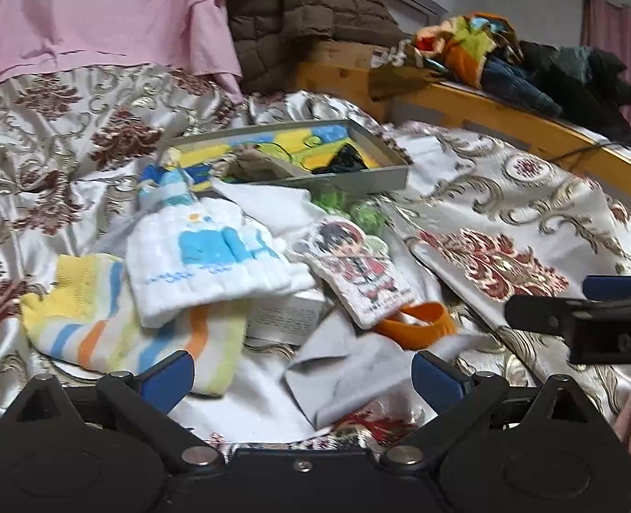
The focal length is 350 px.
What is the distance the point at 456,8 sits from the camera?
1800 mm

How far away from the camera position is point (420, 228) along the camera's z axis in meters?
0.42

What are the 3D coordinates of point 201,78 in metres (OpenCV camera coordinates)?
(-0.292, -0.470, 0.800)

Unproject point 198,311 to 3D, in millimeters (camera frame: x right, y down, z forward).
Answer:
(-74, 35, 211)

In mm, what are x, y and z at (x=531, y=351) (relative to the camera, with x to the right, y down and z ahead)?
(190, 81, 256)

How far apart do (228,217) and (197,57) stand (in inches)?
30.69

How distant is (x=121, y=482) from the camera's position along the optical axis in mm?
43

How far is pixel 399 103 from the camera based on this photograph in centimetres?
71.3

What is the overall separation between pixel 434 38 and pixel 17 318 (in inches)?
32.53

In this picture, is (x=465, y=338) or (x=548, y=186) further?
(x=548, y=186)

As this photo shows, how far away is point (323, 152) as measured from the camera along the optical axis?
58.4 cm

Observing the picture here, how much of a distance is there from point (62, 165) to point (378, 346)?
1.846 ft

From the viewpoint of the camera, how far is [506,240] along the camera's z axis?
432mm

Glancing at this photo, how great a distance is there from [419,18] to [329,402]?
2.43m

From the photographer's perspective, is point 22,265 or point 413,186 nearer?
point 22,265

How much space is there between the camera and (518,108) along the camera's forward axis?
53.2 centimetres

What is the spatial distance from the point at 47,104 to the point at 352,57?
734 mm

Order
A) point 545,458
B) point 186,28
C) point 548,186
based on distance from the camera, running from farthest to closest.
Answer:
point 186,28, point 548,186, point 545,458

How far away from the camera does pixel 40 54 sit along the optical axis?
605 millimetres

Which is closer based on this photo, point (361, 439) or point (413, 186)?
point (361, 439)

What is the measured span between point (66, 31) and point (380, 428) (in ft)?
3.87

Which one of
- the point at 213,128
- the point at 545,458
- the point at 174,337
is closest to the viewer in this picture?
the point at 545,458

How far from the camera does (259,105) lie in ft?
2.68
